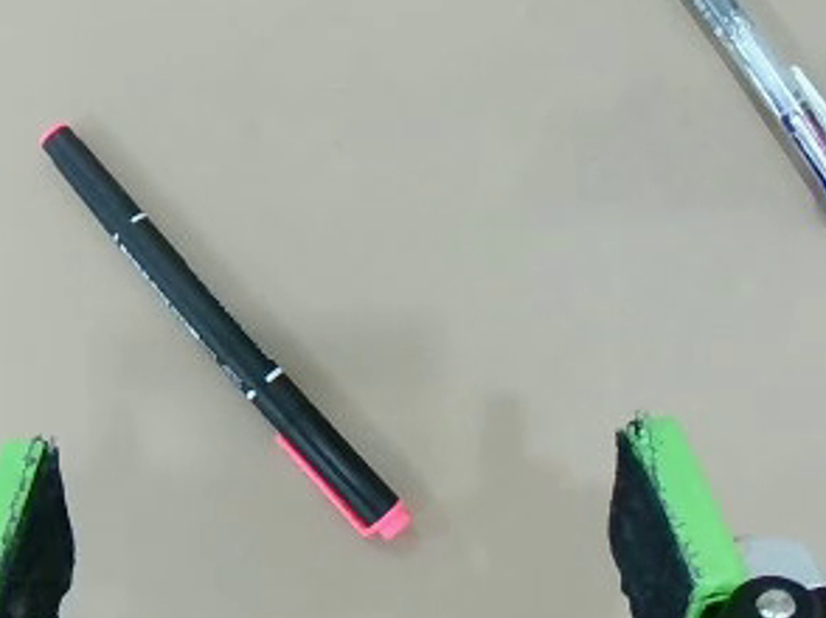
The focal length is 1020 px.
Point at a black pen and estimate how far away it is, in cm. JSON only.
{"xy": [316, 445], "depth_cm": 23.5}
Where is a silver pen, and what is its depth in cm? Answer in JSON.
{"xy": [785, 91], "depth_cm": 23.0}
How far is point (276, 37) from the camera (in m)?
0.258
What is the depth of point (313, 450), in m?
0.235
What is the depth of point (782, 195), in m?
0.234
